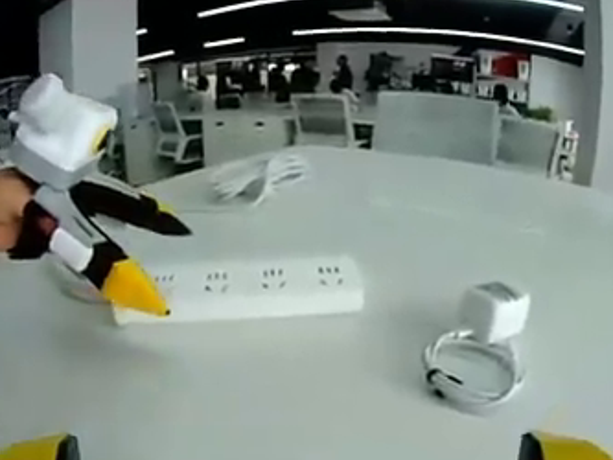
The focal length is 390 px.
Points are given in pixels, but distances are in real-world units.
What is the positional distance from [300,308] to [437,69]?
502.9 centimetres

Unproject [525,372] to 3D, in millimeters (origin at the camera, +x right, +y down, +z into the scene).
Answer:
(155, 96, 229)

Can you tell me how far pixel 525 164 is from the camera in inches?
82.79

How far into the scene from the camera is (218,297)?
11.29 inches

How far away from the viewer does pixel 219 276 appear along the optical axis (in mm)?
306

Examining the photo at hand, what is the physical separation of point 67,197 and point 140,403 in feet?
0.538

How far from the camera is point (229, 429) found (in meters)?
0.191

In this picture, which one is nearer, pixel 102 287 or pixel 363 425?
pixel 363 425

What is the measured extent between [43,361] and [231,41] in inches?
214.26

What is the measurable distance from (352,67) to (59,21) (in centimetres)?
383.7

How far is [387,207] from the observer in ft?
1.958

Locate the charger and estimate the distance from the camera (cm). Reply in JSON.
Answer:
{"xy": [497, 310], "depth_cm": 24.3}

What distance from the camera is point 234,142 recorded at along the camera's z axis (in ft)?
9.973

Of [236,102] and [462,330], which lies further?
[236,102]

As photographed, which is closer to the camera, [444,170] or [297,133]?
[444,170]

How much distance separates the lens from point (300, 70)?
16.122 ft

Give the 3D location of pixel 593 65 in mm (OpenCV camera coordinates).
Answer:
(2008, -1233, 2020)

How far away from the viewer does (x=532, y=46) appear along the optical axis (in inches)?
157.16
